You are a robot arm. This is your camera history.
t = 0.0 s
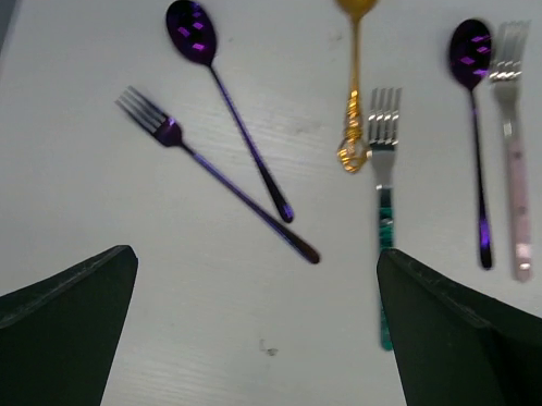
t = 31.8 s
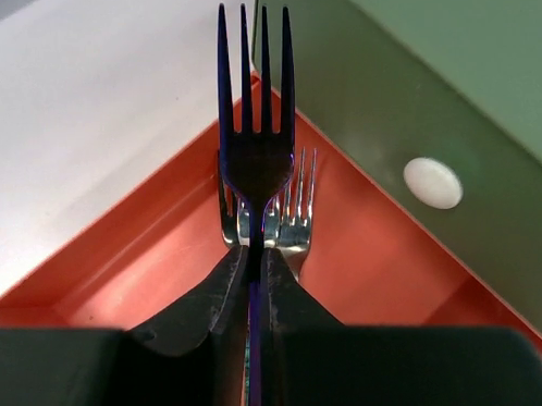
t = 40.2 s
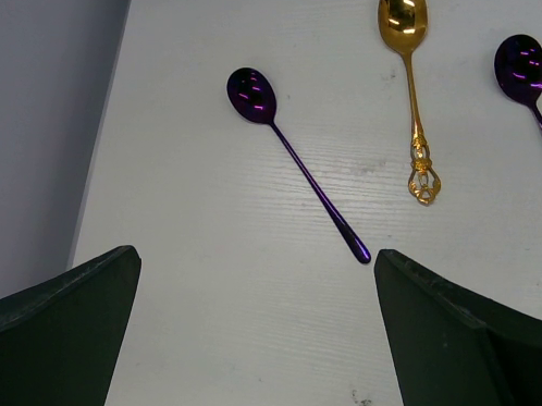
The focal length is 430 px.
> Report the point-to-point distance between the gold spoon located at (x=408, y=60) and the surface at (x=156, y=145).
Just about 24.9 cm.
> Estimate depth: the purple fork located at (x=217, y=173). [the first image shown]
Roughly 36.0 cm from the viewpoint.
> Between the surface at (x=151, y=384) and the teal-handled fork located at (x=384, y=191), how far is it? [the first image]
Just about 25.0 cm.
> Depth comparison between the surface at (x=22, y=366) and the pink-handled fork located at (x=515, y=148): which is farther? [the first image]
It's the pink-handled fork located at (x=515, y=148).
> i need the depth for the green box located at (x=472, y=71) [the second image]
I'd say 12.1 cm.
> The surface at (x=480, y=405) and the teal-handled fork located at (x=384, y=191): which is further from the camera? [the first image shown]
The farther one is the teal-handled fork located at (x=384, y=191).
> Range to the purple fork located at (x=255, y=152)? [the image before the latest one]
The depth is 13.2 cm.
